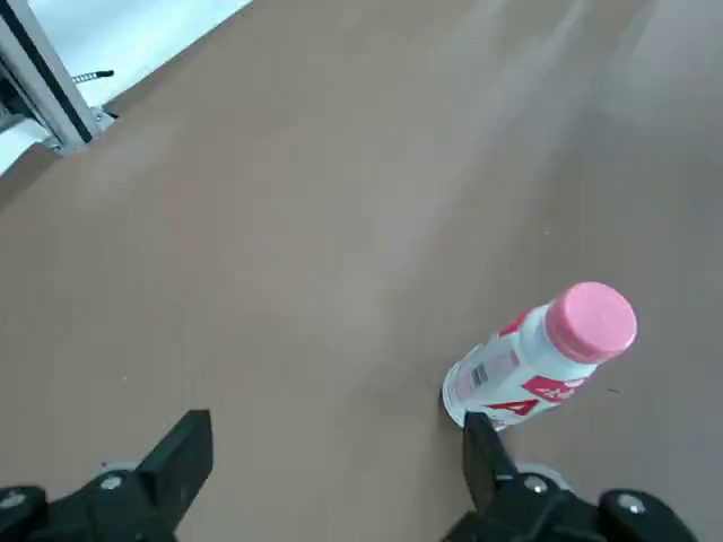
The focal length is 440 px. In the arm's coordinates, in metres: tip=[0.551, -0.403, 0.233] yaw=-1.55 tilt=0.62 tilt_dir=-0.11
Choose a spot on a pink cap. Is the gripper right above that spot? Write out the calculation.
Pink cap: pixel (591, 322)
Spot straight below the gripper: (332, 470)
Offset right in the picture ≈ 0.126 m
Offset up in the picture ≈ 0.055 m
Picture right, in the arm's axes = (cos(yaw), sin(yaw)) = (cos(-1.55), sin(-1.55)) = (0.021, -1.000)
Picture up, in the arm's axes = (-sin(yaw), cos(yaw)) = (1.000, 0.021)
Move = offset right × picture right + offset up × picture up = 0.126 × (0.021, -1.000) + 0.055 × (1.000, 0.021) = (0.058, -0.125) m
Goal = tip + move = (0.551, -0.403) + (0.058, -0.125) = (0.609, -0.528) m
Length of the move = √(0.058² + (-0.125)²) = 0.138 m
Lined up (within 0.02 m)? 0.138 ≥ 0.02, so no
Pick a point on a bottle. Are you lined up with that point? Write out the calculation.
Bottle: pixel (533, 364)
Spot straight below the gripper: (332, 470)
Offset right in the picture ≈ 0.113 m
Offset up in the picture ≈ 0.046 m
Picture right, in the arm's axes = (cos(yaw), sin(yaw)) = (cos(-1.55), sin(-1.55)) = (0.021, -1.000)
Picture up, in the arm's axes = (-sin(yaw), cos(yaw)) = (1.000, 0.021)
Move = offset right × picture right + offset up × picture up = 0.113 × (0.021, -1.000) + 0.046 × (1.000, 0.021) = (0.048, -0.112) m
Goal = tip + move = (0.551, -0.403) + (0.048, -0.112) = (0.599, -0.515) m
Length of the move = √(0.048² + (-0.112)²) = 0.122 m
Lined up (within 0.02 m)? 0.122 ≥ 0.02, so no
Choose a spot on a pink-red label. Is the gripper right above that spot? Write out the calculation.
Pink-red label: pixel (550, 390)
Spot straight below the gripper: (332, 470)
Offset right in the picture ≈ 0.127 m
Offset up in the picture ≈ 0.034 m
Picture right, in the arm's axes = (cos(yaw), sin(yaw)) = (cos(-1.55), sin(-1.55)) = (0.021, -1.000)
Picture up, in the arm's axes = (-sin(yaw), cos(yaw)) = (1.000, 0.021)
Move = offset right × picture right + offset up × picture up = 0.127 × (0.021, -1.000) + 0.034 × (1.000, 0.021) = (0.037, -0.126) m
Goal = tip + move = (0.551, -0.403) + (0.037, -0.126) = (0.588, -0.529) m
Length of the move = √(0.037² + (-0.126)²) = 0.131 m
Lined up (within 0.02 m)? 0.131 ≥ 0.02, so no
